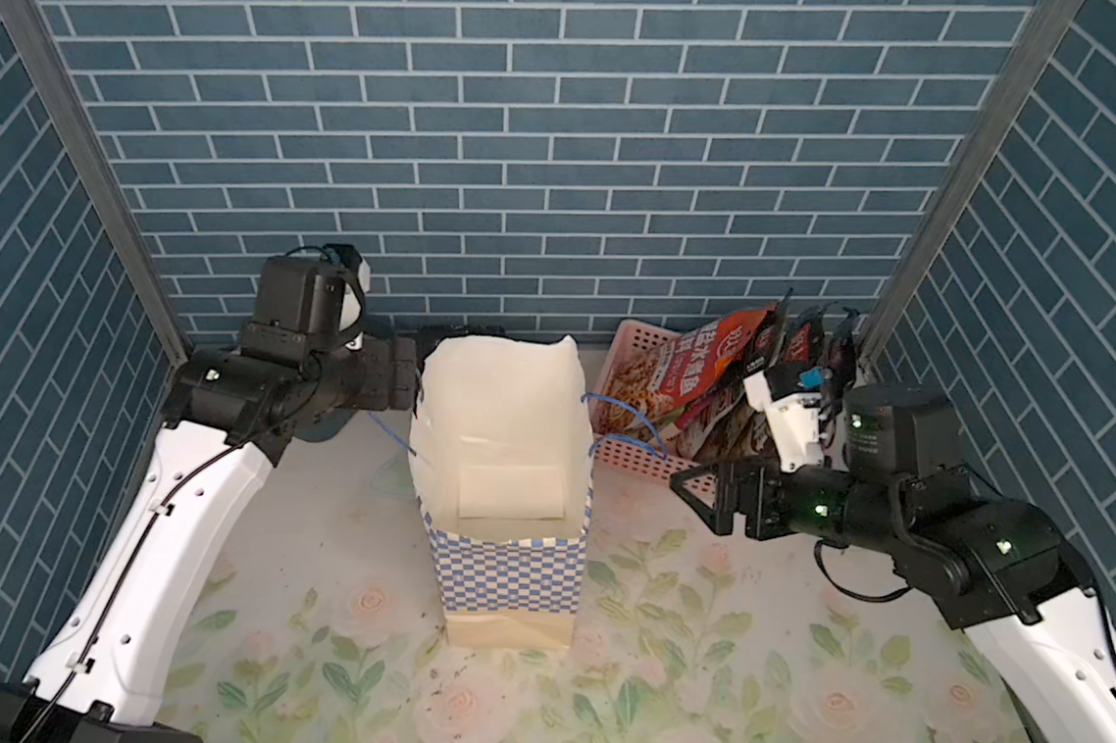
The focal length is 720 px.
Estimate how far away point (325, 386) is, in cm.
57.4
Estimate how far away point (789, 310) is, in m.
0.956
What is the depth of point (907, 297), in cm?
116.8
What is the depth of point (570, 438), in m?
0.868
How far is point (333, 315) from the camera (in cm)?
56.1
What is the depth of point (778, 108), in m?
0.950
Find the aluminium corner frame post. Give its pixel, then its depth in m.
(63, 99), 0.907 m
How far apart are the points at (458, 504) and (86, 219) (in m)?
0.654
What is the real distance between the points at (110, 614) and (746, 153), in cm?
94.1
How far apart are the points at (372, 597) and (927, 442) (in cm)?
68.3
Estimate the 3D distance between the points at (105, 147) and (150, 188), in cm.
7.5
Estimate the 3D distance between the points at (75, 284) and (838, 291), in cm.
115.5
